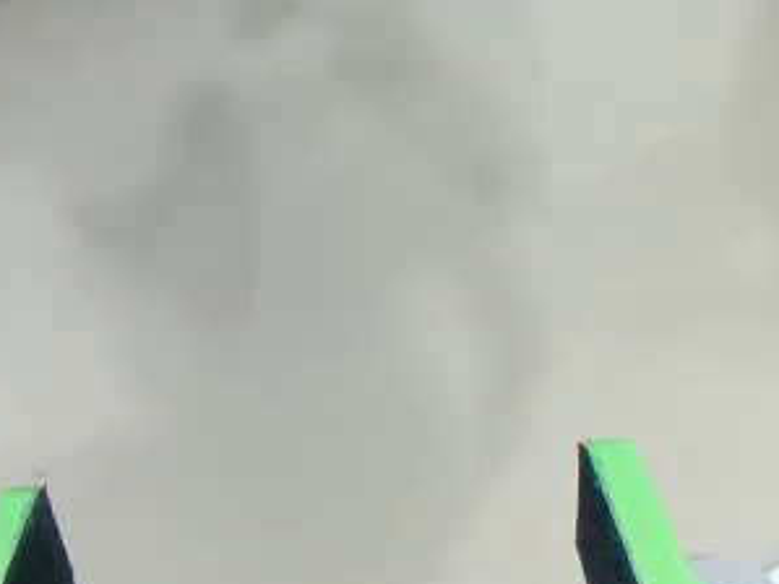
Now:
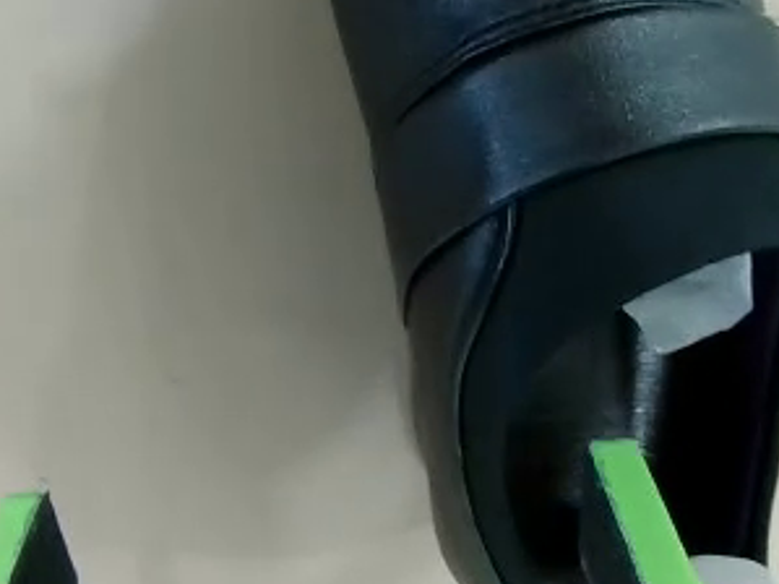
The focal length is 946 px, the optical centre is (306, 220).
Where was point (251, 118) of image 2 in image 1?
out of view
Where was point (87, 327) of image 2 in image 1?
out of view
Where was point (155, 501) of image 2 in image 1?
out of view
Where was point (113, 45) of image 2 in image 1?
out of view
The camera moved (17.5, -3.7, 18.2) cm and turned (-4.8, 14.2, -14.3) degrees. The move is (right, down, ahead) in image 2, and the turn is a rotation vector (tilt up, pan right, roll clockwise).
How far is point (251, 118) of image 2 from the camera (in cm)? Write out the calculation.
Same point in image 1: out of view, so can't triangulate
Depth by eye ≈ 21.0 cm
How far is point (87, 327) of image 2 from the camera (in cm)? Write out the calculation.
Same point in image 1: out of view, so can't triangulate
Depth by eye ≈ 21.8 cm
